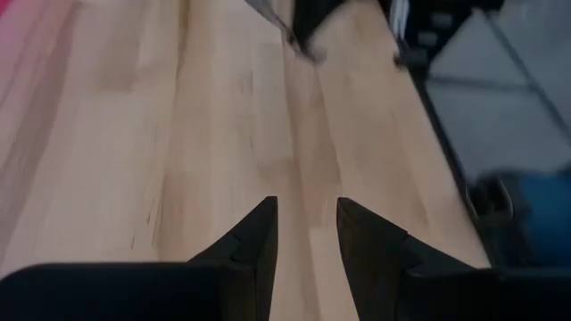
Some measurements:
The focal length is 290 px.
What's the range from the camera to pixel (x=463, y=105) (centimetres)?
49.6

What's the range from the camera to pixel (x=111, y=96) (centimetres)?
31.6

What's the range from the camera to pixel (x=54, y=186) (centimetres)?
25.8

What's the range from the camera to pixel (x=352, y=193) (centimetres)?
31.7

What's the range from the camera to pixel (x=253, y=261) (centimetres)?
6.0

What's the range from the camera to pixel (x=217, y=76) (centimetres)?
36.1

Find the real distance, not the image one, between pixel (x=253, y=261) and pixel (x=217, y=76). Answer in centimetres.
33.8

